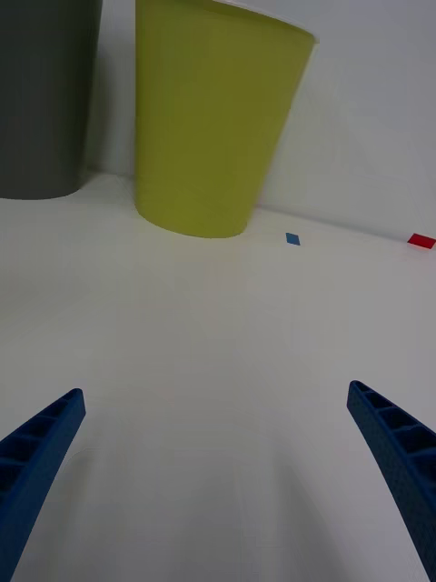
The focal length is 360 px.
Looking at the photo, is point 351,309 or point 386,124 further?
point 386,124

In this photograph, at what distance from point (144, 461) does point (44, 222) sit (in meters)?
0.302

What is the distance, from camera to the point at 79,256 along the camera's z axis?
0.344m

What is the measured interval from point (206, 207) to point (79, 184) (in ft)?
0.640

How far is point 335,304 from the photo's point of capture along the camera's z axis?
0.374 m

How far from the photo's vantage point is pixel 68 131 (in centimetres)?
42.0

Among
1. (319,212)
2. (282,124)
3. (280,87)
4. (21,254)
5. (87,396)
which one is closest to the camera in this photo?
(87,396)

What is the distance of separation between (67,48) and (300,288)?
35.0 centimetres

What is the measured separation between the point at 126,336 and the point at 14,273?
4.71 inches

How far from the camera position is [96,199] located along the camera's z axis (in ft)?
1.549

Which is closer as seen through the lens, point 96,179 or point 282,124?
point 282,124

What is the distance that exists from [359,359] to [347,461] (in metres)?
0.108

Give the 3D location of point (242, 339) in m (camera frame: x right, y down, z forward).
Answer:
(0.021, 0.039, 0.291)

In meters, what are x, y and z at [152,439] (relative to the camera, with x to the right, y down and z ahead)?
(-0.036, 0.083, 0.198)

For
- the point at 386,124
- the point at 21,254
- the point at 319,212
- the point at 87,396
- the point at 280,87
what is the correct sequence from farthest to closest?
the point at 319,212, the point at 386,124, the point at 280,87, the point at 21,254, the point at 87,396

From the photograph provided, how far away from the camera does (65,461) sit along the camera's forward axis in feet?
0.584

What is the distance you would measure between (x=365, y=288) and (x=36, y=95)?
1.379 ft

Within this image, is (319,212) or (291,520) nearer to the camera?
(291,520)

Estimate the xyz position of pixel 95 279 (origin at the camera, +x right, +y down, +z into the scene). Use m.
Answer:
(-0.108, -0.011, 0.317)

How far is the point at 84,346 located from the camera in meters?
0.248

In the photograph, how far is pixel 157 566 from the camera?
0.150 m

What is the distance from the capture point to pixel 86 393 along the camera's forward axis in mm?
215

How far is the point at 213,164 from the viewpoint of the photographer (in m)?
0.393
